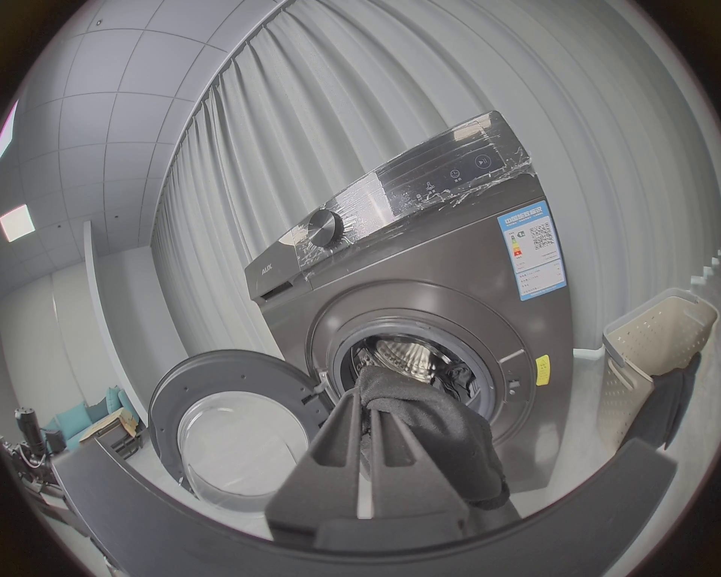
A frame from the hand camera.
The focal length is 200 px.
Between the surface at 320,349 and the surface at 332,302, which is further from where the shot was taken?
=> The surface at 320,349.
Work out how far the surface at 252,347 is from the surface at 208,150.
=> 1.735 m.
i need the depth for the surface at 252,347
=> 1.468 m.
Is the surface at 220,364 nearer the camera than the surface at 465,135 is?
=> Nope.
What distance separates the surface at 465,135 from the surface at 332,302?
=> 0.329 m.
